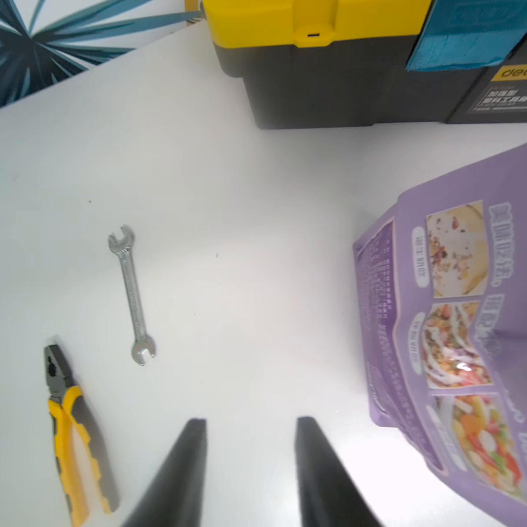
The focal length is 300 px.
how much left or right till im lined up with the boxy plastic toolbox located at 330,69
right by 6.5 cm
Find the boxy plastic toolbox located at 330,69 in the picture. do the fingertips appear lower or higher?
lower
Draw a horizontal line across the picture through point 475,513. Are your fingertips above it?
yes
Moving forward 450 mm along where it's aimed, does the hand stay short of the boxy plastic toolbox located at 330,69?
no
